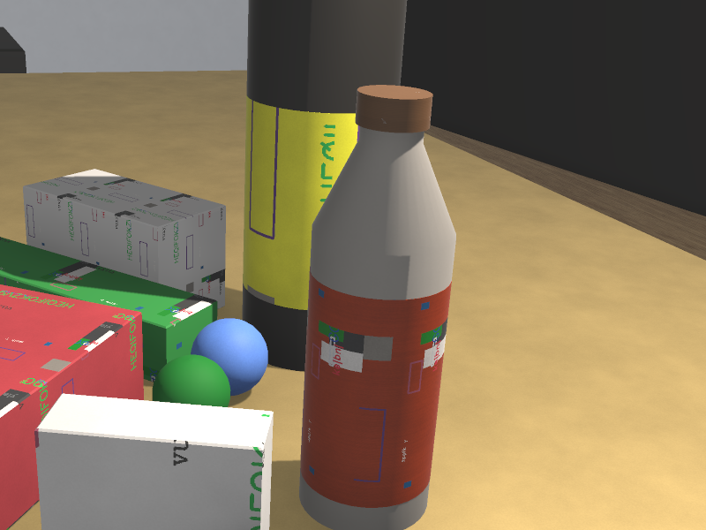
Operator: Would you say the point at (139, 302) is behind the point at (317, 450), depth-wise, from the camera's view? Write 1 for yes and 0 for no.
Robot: 1
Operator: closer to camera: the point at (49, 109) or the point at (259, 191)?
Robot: The point at (259, 191).
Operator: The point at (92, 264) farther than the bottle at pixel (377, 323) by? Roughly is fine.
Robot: 0.21 m.
